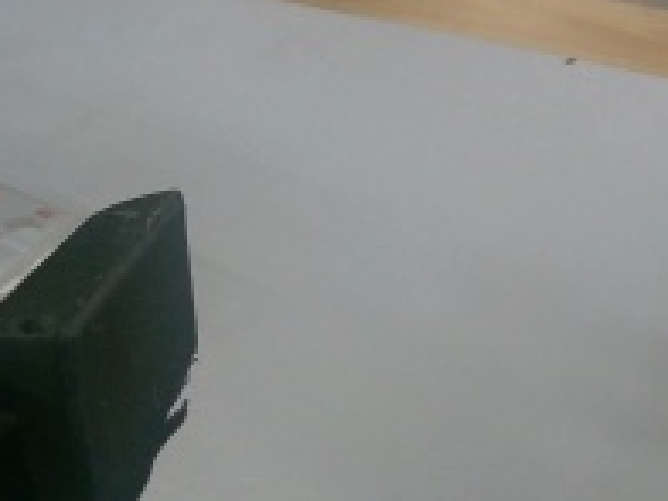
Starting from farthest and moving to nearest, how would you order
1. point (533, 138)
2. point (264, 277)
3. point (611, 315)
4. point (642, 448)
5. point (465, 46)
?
point (465, 46) → point (533, 138) → point (264, 277) → point (611, 315) → point (642, 448)

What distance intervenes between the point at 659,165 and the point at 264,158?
169mm

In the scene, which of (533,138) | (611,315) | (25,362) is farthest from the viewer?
(533,138)

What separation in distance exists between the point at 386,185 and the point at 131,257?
22.9 centimetres

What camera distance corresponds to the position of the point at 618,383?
22.6cm

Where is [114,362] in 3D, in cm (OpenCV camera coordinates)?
(-2.3, 1.2, 8.0)

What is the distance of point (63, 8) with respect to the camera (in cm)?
47.2

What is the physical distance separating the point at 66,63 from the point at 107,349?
0.383 metres

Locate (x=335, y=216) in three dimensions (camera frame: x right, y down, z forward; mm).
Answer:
(1, -14, 300)

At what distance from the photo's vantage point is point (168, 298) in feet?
0.309

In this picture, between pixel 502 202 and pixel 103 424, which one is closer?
pixel 103 424

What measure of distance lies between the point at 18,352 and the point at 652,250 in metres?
0.239

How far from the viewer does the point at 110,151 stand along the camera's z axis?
1.162 ft

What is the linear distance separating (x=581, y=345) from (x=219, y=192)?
165mm

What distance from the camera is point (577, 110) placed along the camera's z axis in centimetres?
32.5

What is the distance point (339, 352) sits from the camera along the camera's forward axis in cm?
25.2

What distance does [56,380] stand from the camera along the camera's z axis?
72 mm

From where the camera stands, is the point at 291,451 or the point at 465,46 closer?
the point at 291,451

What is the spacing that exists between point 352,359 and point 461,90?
0.529 ft

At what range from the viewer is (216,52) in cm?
40.6

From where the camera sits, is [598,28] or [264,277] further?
[598,28]

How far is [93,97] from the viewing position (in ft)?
1.281

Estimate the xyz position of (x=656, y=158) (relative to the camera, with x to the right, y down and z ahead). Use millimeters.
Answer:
(133, -38, 296)
